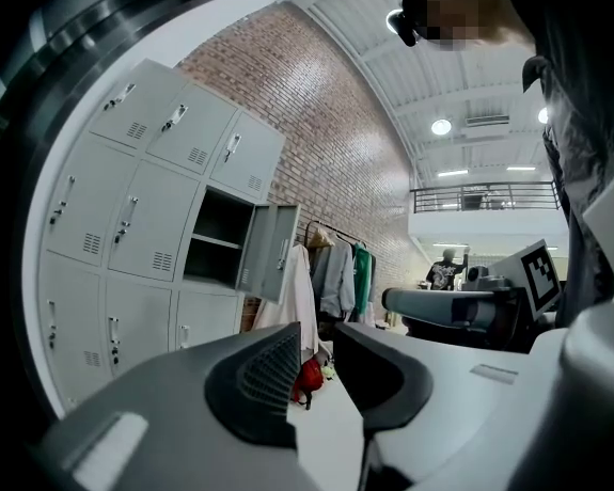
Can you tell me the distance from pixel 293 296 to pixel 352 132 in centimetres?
243.0

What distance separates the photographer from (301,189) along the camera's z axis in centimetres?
150.8

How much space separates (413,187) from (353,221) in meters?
3.811

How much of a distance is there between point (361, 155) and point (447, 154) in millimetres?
3813

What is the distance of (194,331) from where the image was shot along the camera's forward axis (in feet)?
1.919

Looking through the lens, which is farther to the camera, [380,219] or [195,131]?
[380,219]

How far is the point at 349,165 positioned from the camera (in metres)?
2.044

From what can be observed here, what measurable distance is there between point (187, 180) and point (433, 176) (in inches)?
258.49

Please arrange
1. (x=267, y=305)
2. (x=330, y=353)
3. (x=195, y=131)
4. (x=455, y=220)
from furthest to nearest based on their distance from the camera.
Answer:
(x=455, y=220), (x=330, y=353), (x=267, y=305), (x=195, y=131)

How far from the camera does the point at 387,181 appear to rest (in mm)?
3000

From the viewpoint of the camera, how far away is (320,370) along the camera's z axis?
1145mm

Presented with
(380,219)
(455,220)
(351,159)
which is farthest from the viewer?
(455,220)

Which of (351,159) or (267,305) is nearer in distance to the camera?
(267,305)

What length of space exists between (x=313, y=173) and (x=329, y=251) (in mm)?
847

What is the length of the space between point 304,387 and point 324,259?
3.495 feet

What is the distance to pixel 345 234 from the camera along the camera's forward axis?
1.983 m

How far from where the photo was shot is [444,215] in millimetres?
3377

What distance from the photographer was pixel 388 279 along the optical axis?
10.531 feet

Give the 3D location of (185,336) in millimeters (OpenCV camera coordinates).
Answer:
(-528, 385, 553)

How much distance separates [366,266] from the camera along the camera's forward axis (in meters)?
1.526

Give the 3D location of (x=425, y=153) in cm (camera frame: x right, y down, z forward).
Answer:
(361.9, -291.4, 384.3)

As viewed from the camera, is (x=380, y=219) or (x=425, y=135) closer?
(x=380, y=219)

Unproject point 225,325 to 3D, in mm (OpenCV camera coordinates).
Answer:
(-390, 375, 685)
